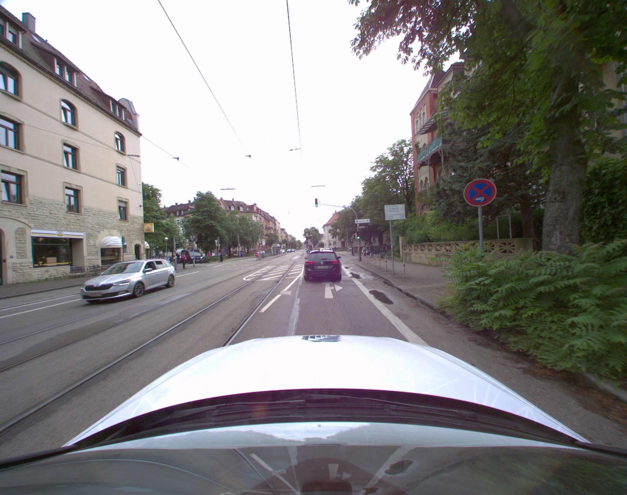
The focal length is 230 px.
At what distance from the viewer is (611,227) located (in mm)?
5438

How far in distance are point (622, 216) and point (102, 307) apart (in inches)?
542

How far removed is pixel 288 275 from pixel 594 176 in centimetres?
1183

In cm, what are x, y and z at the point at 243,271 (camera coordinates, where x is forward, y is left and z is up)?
(1844, 587, -194)

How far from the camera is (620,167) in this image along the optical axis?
5083mm

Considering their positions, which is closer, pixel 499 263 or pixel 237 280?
pixel 499 263

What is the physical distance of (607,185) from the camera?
5384 millimetres

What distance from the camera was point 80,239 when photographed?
63.6ft

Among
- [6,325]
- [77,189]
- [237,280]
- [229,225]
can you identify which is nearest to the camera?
[6,325]

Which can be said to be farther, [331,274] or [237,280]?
[237,280]

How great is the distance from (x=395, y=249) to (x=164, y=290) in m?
16.5

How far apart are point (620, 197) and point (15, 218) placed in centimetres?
2771

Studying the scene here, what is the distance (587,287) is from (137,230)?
32.6m

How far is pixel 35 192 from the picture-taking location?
16.2 meters

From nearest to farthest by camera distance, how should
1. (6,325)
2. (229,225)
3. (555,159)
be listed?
(555,159) → (6,325) → (229,225)

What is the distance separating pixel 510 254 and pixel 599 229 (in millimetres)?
3658

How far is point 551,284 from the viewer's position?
11.4ft

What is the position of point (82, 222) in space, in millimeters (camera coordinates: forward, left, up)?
(19474, 19503, 1981)

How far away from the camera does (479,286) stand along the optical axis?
424 centimetres

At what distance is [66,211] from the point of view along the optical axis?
1835 centimetres

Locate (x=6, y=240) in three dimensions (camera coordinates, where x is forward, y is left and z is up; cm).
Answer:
(1447, 1922, 36)

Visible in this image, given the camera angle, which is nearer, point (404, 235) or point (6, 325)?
point (6, 325)

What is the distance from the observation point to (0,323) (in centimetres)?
638
